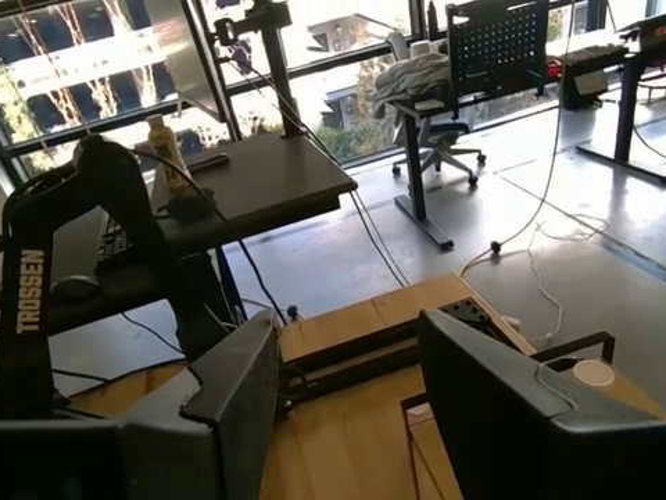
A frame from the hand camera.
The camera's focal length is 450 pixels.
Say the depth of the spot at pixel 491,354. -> 8.1 centimetres
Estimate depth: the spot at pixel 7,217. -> 41.1 centimetres
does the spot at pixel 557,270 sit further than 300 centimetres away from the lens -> nope
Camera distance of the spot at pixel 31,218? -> 41.5 centimetres
